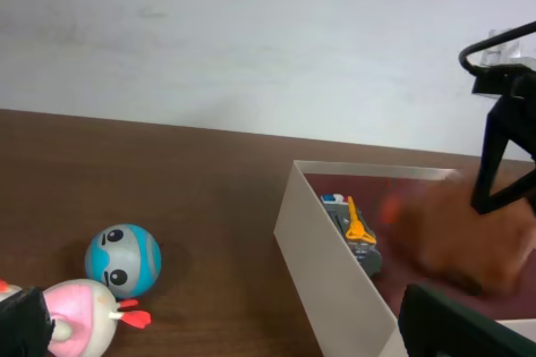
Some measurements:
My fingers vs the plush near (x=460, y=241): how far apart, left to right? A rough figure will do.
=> right: 20 cm
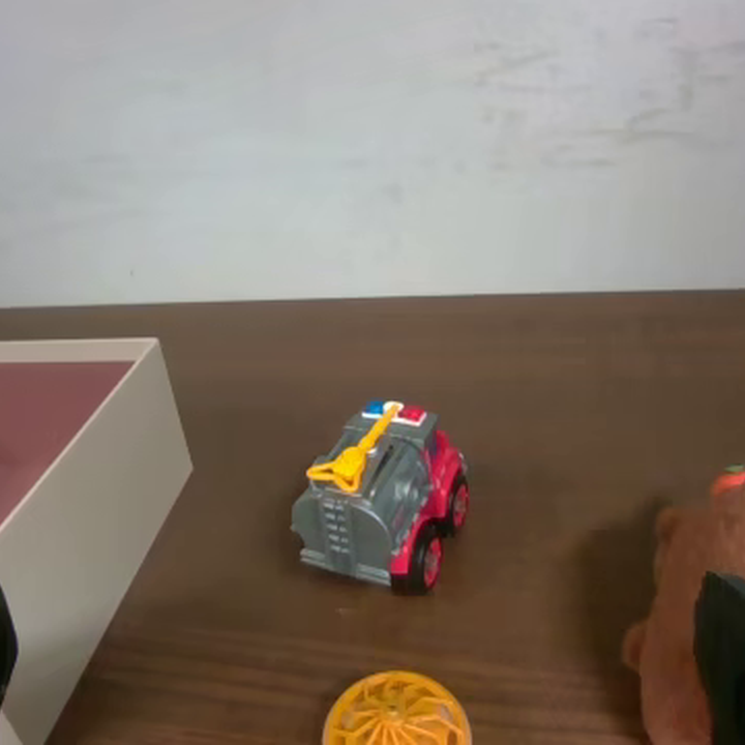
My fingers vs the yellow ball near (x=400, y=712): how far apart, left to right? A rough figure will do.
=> right: 2 cm
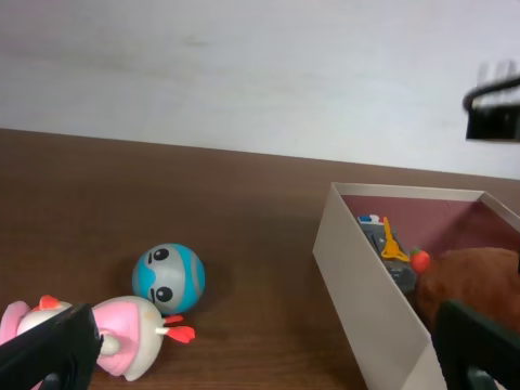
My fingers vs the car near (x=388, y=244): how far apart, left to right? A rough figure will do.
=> right: 12 cm
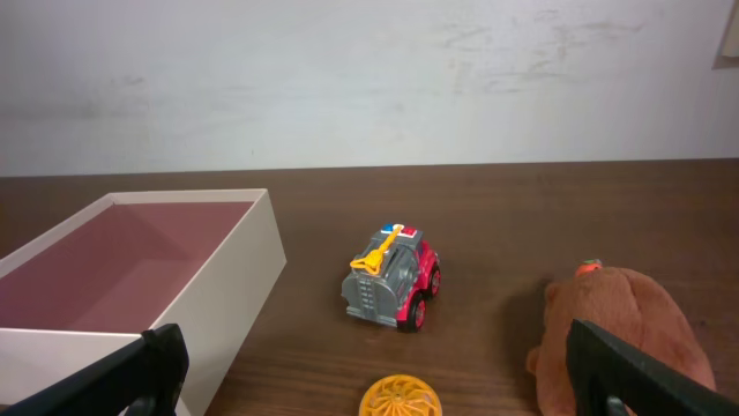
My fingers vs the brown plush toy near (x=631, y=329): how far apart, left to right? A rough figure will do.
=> right: 14 cm
